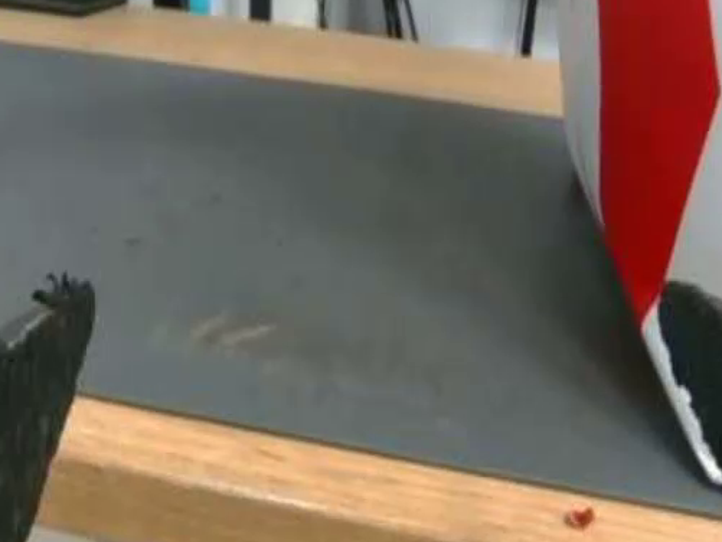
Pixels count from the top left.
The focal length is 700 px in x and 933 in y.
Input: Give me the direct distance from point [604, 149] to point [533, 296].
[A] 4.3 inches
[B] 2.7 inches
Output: B
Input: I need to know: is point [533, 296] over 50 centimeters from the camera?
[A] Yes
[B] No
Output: B
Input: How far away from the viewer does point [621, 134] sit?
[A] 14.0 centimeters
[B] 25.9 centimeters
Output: B
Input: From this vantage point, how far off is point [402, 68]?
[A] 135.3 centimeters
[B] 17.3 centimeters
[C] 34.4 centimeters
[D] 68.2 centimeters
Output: D
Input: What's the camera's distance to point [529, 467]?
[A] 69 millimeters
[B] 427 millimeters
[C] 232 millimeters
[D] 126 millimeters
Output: C
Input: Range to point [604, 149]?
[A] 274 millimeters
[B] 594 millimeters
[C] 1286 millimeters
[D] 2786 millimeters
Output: A
